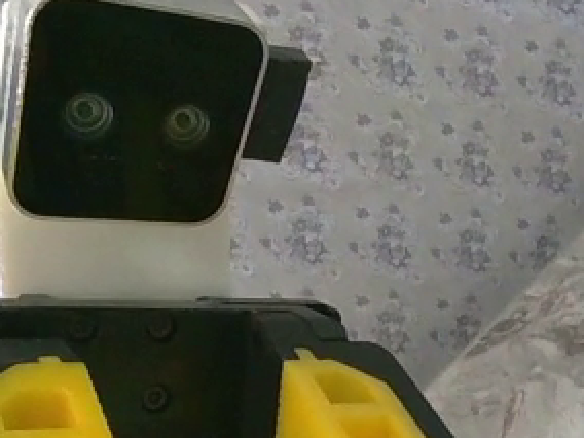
Prompt: From the camera, how far is pixel [562, 371]?
Response: 62.0 cm

Prompt: Check whether the distance from the camera to pixel [130, 66] exceeds 10 cm.
Response: yes

Prompt: Does pixel [408, 410] lie farther from the camera than pixel [521, 251]?
Response: no

Prompt: Between pixel [212, 179] and pixel [303, 126], how much farther out is the latter?
Response: 59.2 cm

Prompt: How far does the camera sit from pixel [161, 278]?
Response: 17.1 cm

Prompt: what's the real distance pixel [408, 410] to pixel [562, 371]
Response: 51.9 cm

